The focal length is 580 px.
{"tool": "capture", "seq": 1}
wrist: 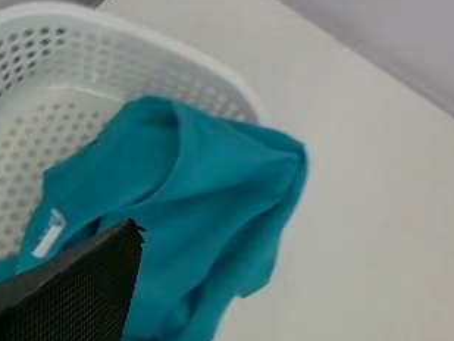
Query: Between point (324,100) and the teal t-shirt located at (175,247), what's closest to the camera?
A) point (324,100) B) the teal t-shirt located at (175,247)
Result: B
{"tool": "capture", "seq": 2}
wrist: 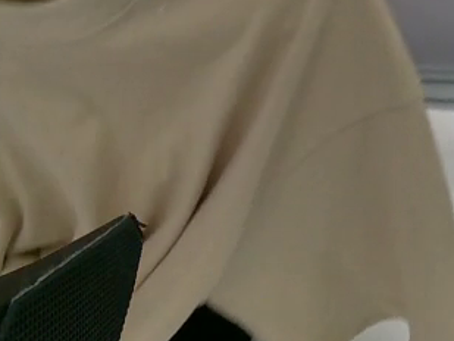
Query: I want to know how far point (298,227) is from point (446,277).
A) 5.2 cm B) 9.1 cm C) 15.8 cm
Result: B
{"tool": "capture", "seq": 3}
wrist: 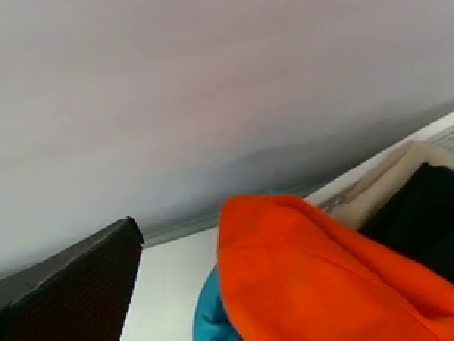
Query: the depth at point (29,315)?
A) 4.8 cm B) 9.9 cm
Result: B
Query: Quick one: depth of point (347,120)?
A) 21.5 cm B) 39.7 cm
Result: B
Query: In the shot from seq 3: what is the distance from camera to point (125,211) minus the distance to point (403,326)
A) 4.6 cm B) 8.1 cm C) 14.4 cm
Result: C
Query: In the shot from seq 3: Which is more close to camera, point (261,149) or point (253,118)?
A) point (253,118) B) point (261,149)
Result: A
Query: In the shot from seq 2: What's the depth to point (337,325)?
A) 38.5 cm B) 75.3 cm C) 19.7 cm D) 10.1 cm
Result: A
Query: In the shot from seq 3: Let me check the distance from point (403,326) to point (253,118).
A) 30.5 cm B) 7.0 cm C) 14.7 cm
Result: C
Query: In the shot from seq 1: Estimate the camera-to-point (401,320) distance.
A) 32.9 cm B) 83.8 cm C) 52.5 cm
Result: C
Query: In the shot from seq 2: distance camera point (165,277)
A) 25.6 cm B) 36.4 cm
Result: B
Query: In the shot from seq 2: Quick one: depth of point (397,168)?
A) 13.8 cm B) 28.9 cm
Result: B
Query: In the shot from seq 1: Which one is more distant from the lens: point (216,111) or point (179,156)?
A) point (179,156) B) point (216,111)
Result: B
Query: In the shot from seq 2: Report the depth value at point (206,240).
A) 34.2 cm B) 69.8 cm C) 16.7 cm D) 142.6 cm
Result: A
